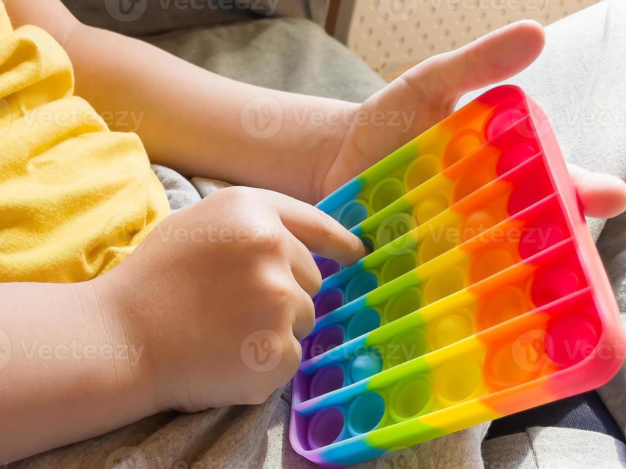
Q: What's the minimum gripper opening that fits around the silicone fidget toy located at (454, 289)? Tell me briefly.
A: The width across the silicone fidget toy located at (454, 289) works out to 0.130 metres.
